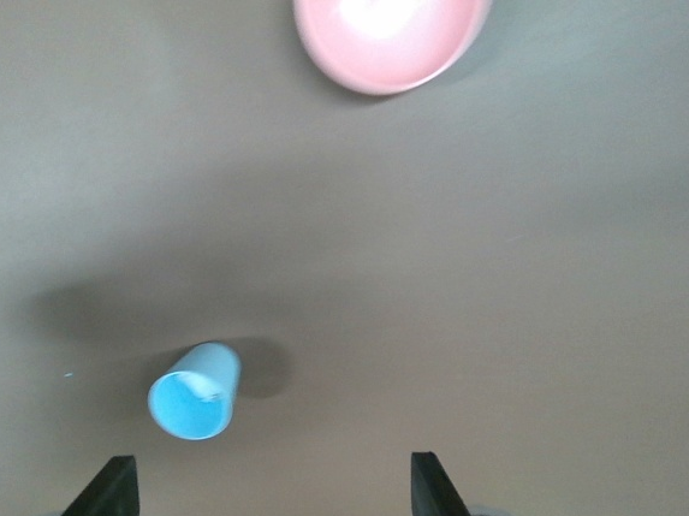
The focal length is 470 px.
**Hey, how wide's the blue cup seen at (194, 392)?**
10.0 cm

